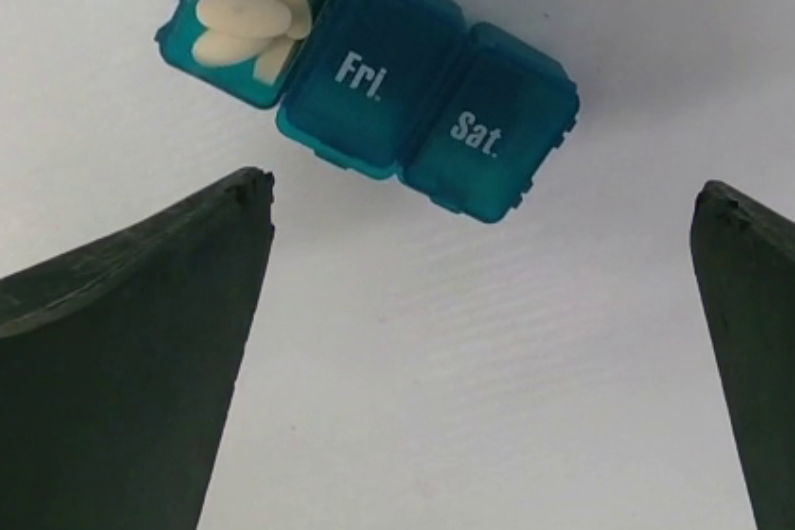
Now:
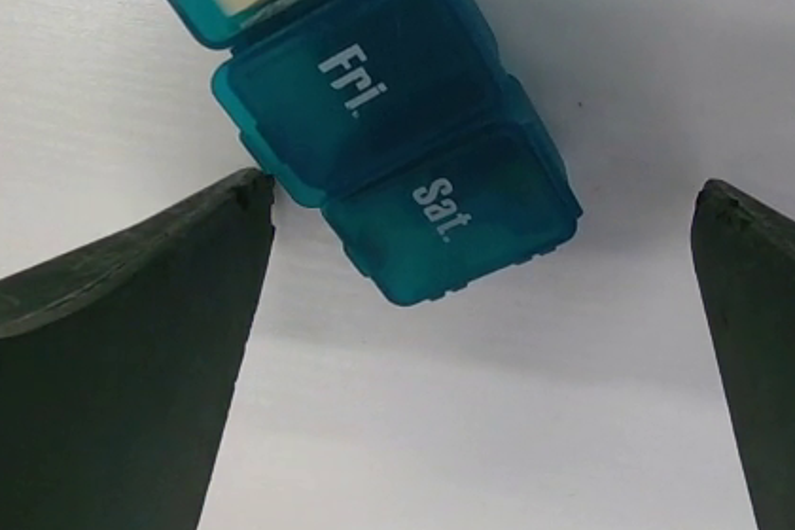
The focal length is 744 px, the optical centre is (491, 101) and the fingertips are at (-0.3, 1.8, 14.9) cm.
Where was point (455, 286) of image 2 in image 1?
[524, 187]
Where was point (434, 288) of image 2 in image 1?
[510, 196]
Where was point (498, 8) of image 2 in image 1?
out of view
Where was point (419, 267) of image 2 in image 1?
[491, 186]
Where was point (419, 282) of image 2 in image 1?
[497, 198]
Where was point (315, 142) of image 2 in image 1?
[367, 133]
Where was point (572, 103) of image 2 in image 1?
[539, 17]
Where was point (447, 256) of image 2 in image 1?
[504, 167]
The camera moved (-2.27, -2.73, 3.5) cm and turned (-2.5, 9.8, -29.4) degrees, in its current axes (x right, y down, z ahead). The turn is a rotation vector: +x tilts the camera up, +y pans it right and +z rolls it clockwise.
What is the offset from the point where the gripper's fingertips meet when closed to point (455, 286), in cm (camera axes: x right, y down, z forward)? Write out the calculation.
In image 1: (524, 187)
Lens distortion: small
Without the rotation = (524, 187) rotated by (2.5, -9.8, 29.4) degrees = (363, 129)
Disparity in y = 129 - 286 = -157 px
Pixels from centre = 129 - 101 = 28 px
Depth = (focal length · move down - pixels from centre · move ahead) / disparity = (744 · (-2.73) - 28 · 3.5) / (-157) = (-2031.12 - 98) / (-157) = -2129.12 / (-157) = 13.6 cm
Right of the camera = (x - centre x) · depth / focal length = (455 - 491) · 13.6 / 744 = -0.7 cm
Down from the camera = (y - centre y) · depth / focal length = (286 - 101) · 13.6 / 744 = 3.4 cm
Offset = (right, down, depth) - fingertips = (-0.7, 3.4, 13.6) - (-0.3, 1.8, 14.9) = (-0.4, 1.6, -1.3) cm
If I closed now, would that point be between the fingertips? yes
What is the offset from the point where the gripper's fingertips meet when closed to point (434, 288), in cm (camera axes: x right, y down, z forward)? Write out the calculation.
In image 1: (510, 196)
Lens distortion: small
Without the rotation = (510, 196) rotated by (2.5, -9.8, 29.4) degrees = (346, 130)
Disparity in y = 130 - 288 = -158 px
Pixels from centre = 130 - 101 = 29 px
Depth = (focal length · move down - pixels from centre · move ahead) / disparity = (744 · (-2.73) - 29 · 3.5) / (-158) = (-2031.12 - 101.5) / (-158) = -2132.62 / (-158) = 13.5 cm
Right of the camera = (x - centre x) · depth / focal length = (434 - 491) · 13.5 / 744 = -1.0 cm
Down from the camera = (y - centre y) · depth / focal length = (288 - 101) · 13.5 / 744 = 3.4 cm
Offset = (right, down, depth) - fingertips = (-1.0, 3.4, 13.5) - (-0.3, 1.8, 14.9) = (-0.7, 1.6, -1.4) cm
If I closed now, would that point be between the fingertips? yes
